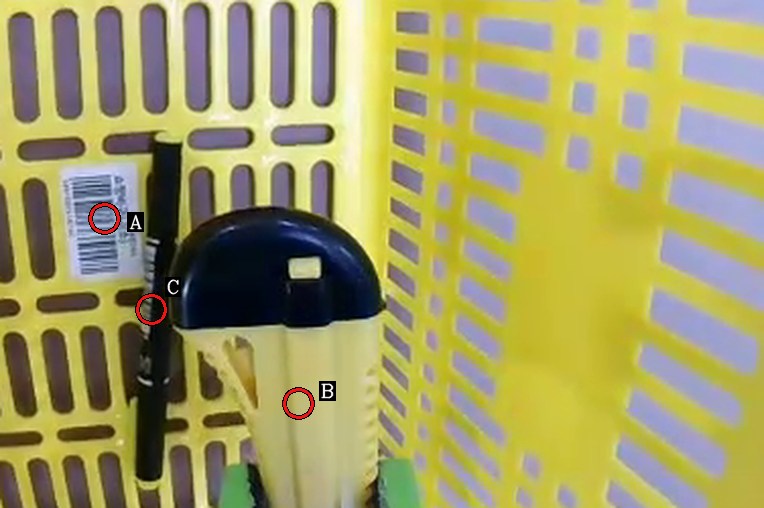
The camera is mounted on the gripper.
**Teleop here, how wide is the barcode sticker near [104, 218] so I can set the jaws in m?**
I'd estimate 0.025 m.

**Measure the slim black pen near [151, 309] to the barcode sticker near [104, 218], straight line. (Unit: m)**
~0.035 m

